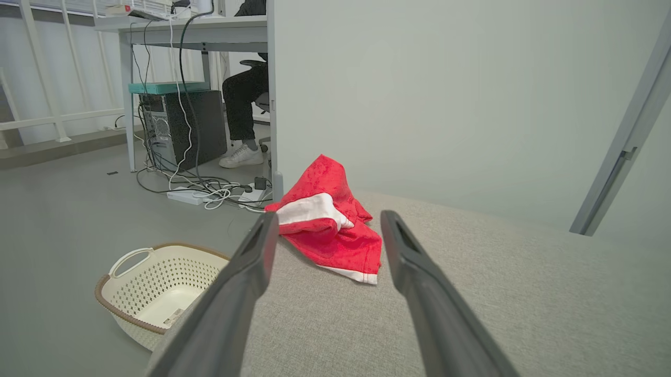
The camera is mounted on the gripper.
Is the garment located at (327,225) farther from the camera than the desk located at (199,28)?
no
